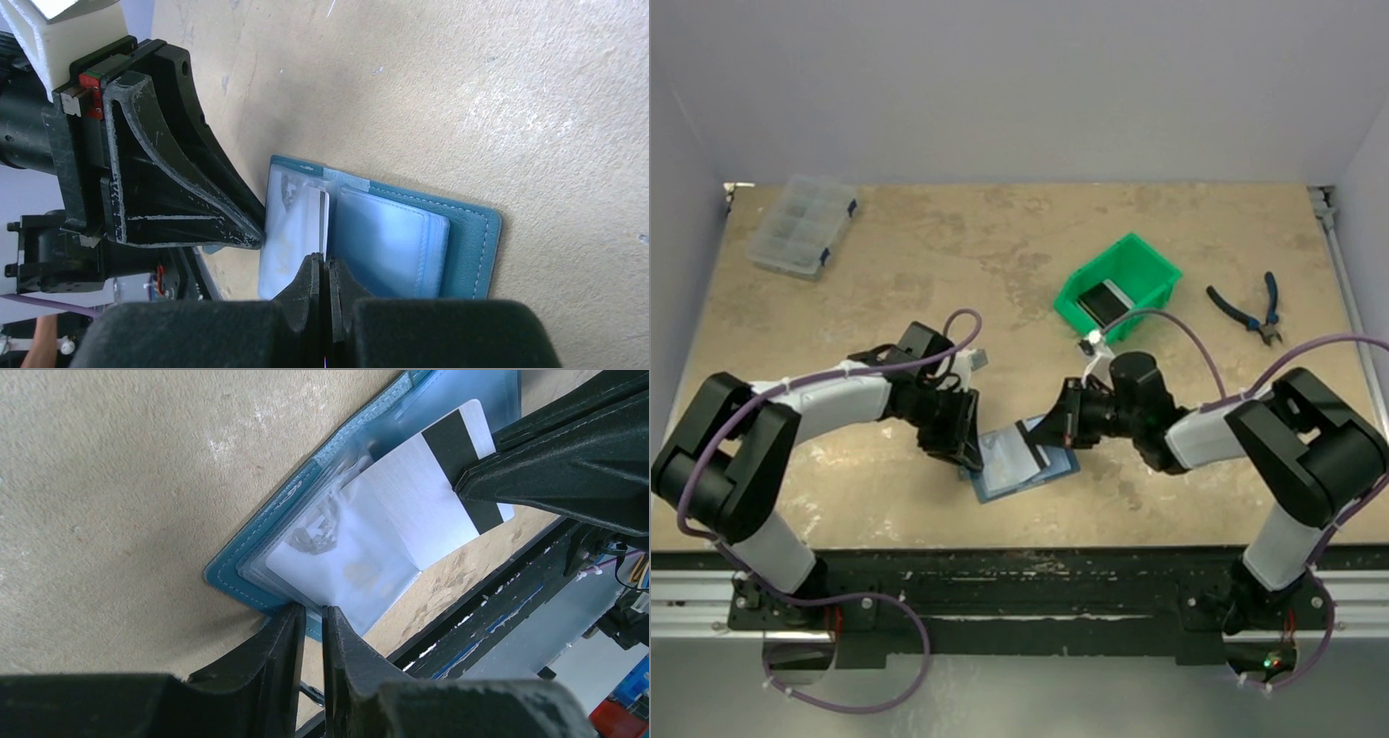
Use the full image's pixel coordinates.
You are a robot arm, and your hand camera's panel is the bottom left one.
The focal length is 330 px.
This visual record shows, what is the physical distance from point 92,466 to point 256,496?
47 mm

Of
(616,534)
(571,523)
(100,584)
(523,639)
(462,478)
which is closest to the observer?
(100,584)

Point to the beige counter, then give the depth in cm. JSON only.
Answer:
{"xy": [115, 485], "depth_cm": 8.8}

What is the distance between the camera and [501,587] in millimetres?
300

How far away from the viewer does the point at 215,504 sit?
107mm

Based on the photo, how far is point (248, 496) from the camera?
0.11 metres

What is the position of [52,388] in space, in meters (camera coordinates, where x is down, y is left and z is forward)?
(-0.036, 0.060, 0.071)

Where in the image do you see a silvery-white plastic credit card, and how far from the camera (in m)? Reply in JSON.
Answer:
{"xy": [414, 500], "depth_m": 0.134}

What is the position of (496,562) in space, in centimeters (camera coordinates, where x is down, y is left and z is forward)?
(0.5, -13.8, 27.1)

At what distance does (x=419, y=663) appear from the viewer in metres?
0.29

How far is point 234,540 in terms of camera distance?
0.12 metres

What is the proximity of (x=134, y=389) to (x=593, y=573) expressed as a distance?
0.59 metres

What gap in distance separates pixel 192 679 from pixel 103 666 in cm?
7.0

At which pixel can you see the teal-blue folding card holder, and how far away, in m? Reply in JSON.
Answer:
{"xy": [231, 575], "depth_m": 0.122}

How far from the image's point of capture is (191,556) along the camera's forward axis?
11.1 centimetres

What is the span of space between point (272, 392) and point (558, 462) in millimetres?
98

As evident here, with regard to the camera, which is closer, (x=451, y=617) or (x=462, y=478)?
(x=462, y=478)

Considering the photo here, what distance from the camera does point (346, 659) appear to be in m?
0.08

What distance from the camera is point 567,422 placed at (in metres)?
0.11
